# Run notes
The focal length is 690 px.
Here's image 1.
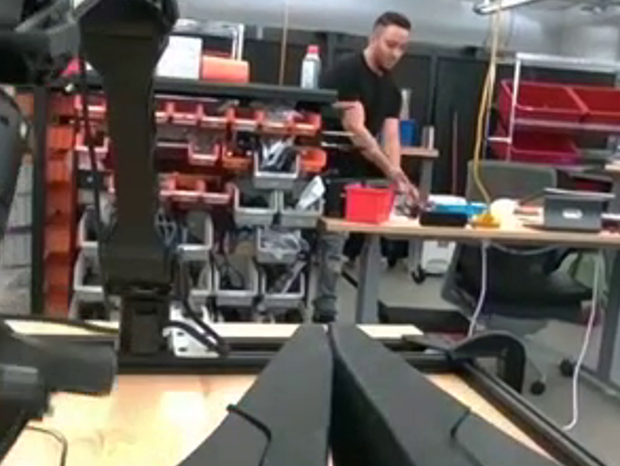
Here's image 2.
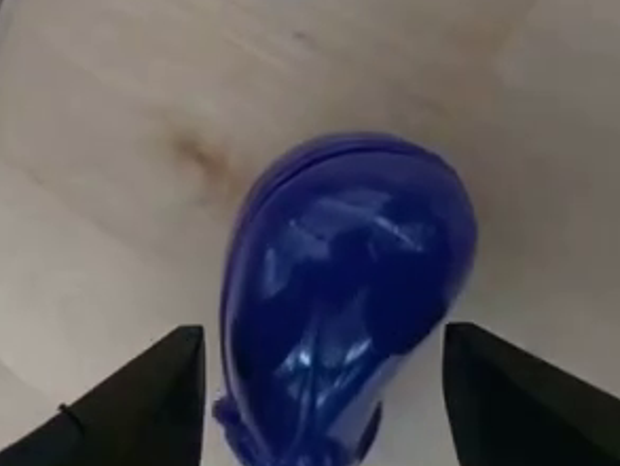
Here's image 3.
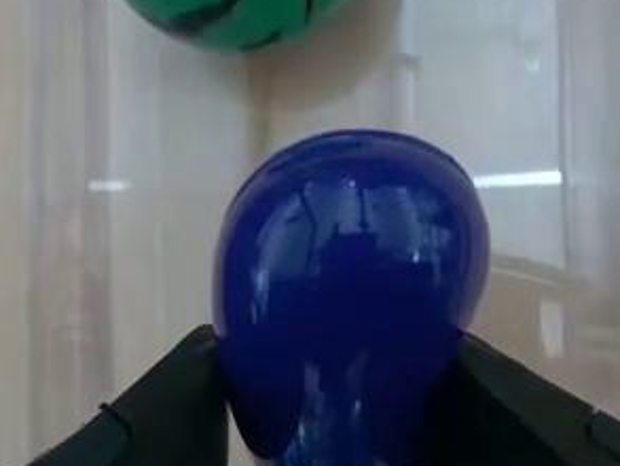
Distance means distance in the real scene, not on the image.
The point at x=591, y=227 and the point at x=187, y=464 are 0.4 ft apart.
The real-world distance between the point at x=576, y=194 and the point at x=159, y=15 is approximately 0.3 ft.
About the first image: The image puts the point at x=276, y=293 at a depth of 8.5 ft.
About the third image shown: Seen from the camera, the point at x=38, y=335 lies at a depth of 0.6 ft.
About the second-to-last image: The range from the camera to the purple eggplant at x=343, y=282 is 0.3 ft.
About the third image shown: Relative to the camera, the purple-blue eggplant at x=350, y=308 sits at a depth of 0.3 ft.
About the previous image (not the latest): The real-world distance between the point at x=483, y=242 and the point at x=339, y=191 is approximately 0.1 ft.
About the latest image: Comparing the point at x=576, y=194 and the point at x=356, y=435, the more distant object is the point at x=576, y=194.
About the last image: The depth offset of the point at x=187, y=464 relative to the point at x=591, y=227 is -0.3 ft.
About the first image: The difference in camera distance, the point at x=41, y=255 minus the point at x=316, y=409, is 8.3 ft.
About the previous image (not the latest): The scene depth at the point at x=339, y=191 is 0.3 ft.
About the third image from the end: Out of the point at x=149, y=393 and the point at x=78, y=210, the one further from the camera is the point at x=78, y=210.
